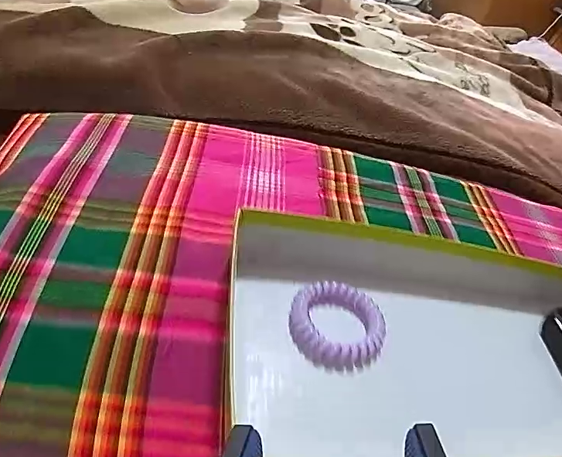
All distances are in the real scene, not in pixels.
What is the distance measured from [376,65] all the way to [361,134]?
0.970 ft

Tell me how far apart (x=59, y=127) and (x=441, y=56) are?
3.359 ft

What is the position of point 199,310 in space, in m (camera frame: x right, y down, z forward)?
(-0.043, 0.041, 0.241)

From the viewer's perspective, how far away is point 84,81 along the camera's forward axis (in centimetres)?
61.2

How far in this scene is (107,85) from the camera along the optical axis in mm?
621

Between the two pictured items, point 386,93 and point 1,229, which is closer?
point 1,229

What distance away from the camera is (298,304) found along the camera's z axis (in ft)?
0.81

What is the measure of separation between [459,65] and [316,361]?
3.675 feet

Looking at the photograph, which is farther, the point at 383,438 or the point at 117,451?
the point at 383,438

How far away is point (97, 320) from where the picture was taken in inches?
8.68

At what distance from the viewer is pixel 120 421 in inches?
7.11

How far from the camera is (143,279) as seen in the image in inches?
9.85

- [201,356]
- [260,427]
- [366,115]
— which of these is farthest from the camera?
[366,115]

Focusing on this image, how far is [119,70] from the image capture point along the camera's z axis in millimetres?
630

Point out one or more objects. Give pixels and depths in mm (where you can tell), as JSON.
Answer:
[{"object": "brown blanket", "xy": [264, 59], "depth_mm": 762}, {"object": "purple spiral hair tie", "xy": [338, 322]}, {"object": "plaid cloth", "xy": [49, 331], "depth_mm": 208}]

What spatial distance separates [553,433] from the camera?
216 millimetres

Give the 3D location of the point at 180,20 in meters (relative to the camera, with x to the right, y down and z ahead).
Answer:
(-0.190, -0.386, 0.804)

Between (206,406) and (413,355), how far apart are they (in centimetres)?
11.7
